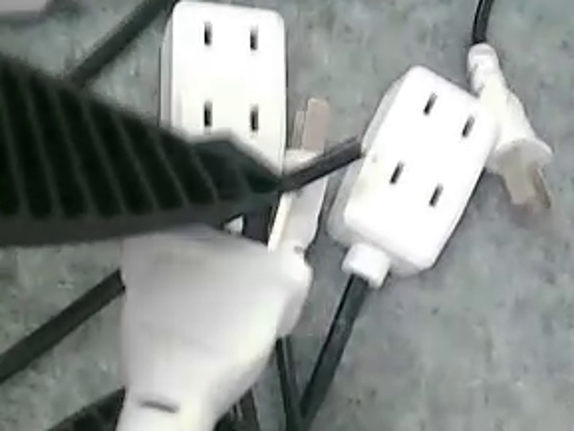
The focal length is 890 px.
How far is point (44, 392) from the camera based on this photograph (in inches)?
8.19

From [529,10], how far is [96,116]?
8.58 inches

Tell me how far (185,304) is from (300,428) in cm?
11.5

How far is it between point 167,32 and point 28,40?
36mm

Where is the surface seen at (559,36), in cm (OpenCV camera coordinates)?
(8.5, -5.6, 29.2)

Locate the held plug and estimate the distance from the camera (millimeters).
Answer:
(195, 316), 115 millimeters

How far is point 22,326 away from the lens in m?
0.211

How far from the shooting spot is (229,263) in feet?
0.392

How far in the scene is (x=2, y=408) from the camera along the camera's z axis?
0.669ft

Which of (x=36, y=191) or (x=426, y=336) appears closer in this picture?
(x=36, y=191)

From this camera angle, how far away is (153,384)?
11.1 centimetres

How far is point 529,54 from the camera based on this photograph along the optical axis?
0.937 ft

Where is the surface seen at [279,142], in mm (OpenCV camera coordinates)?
(-2, -19, 230)

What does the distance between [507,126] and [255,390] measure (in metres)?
0.104

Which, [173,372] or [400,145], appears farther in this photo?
[400,145]

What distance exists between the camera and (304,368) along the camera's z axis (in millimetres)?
232

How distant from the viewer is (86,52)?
0.239 meters

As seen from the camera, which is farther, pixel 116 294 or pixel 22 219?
pixel 116 294
